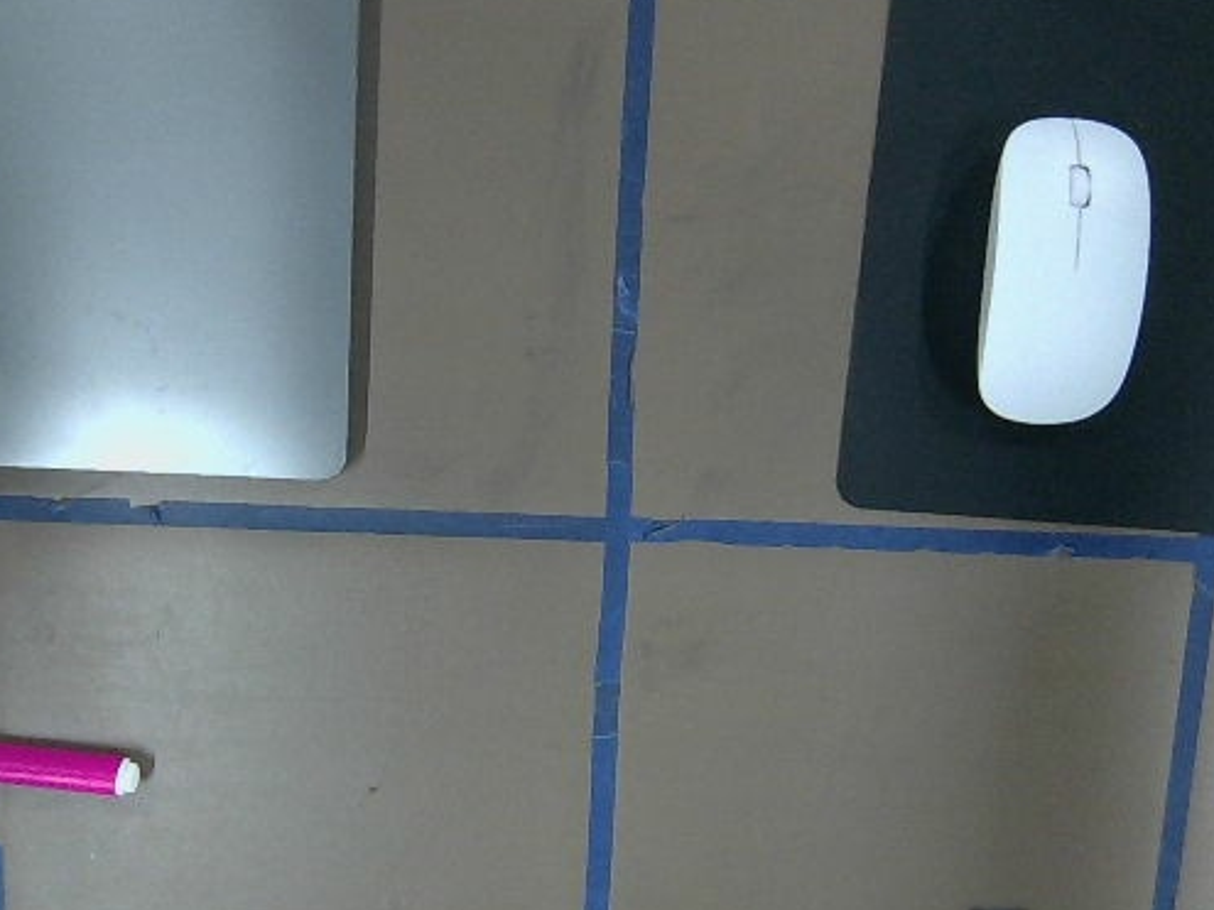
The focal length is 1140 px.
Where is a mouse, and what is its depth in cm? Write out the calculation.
Position in the image: (1065, 268)
Endpoints: (1051, 424), (1081, 121)
Apparent size = √((1081 - 1051)² + (424 - 121)²) = 304 px
True size ≈ 11.0 cm
Distance = focal length × true size / apparent size = 1140 × 11.0 / 304 = 41.2 cm
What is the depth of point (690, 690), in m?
0.459
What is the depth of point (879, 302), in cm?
43.8
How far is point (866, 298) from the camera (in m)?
0.438
